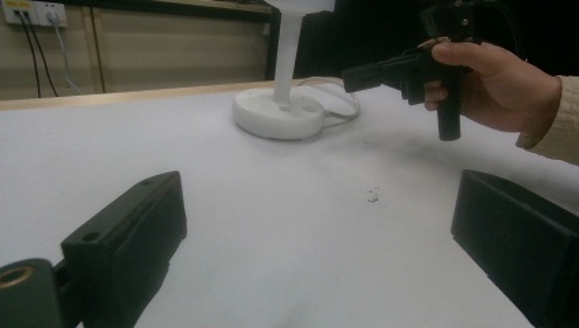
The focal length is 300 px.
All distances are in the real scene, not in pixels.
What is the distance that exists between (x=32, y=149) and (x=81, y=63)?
1260 millimetres

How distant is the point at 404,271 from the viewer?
20.3 cm

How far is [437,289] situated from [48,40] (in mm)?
1507

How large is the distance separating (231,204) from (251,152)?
91 mm

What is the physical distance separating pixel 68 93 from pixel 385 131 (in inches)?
54.84

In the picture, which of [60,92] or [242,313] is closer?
[242,313]

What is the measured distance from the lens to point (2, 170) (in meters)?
0.227

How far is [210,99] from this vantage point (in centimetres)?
43.2

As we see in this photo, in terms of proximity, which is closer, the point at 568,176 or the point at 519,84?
the point at 519,84

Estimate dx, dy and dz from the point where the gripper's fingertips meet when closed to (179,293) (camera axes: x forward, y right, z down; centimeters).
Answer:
(4.9, -7.0, 6.3)

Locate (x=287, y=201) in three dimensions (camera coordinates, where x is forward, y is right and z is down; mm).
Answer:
(250, -2, 31)

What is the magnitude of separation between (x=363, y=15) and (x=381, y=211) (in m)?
0.844

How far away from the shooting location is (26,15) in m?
1.062

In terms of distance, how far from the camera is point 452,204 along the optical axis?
0.288m

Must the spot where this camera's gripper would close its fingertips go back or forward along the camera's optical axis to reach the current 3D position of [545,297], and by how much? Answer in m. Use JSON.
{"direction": "back", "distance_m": 0.050}

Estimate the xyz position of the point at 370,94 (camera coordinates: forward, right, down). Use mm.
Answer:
(594, 162, -139)

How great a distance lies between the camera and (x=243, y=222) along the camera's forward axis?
220 mm

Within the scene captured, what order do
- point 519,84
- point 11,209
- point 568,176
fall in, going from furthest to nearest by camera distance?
point 568,176
point 519,84
point 11,209

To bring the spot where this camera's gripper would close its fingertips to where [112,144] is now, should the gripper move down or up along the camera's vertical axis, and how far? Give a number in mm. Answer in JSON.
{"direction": "up", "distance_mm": 27}

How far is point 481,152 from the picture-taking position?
1.379 feet

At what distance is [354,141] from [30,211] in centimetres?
32.0

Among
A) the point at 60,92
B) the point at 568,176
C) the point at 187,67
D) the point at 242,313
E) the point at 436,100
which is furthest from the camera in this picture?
the point at 187,67

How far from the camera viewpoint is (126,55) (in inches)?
53.26

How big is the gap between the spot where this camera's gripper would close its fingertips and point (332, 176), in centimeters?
18.5

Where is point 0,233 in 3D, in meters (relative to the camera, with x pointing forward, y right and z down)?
(0.177, -0.174, 0.041)

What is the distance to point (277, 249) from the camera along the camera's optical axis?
202mm

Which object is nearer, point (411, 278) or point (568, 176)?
point (411, 278)
